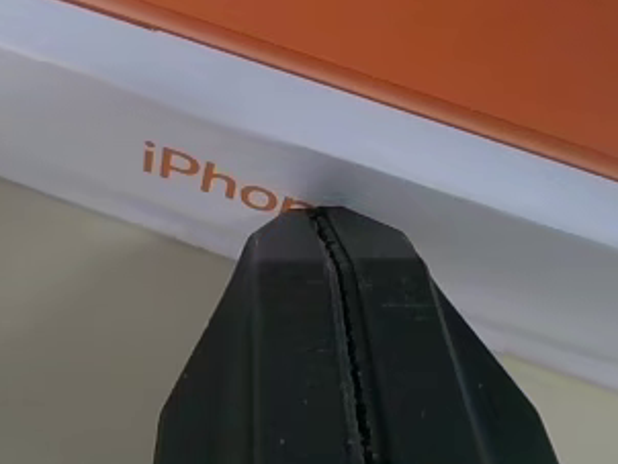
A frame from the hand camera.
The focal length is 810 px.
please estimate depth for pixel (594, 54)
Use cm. I'd say 10.2 cm.
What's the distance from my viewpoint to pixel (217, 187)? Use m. About 0.100 m from the camera.
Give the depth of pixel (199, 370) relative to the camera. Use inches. 2.7 in or so.
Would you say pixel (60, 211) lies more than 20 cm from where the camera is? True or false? false
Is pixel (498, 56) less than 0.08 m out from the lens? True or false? false
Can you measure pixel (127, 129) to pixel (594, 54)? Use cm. Around 5.8 cm, point to point.
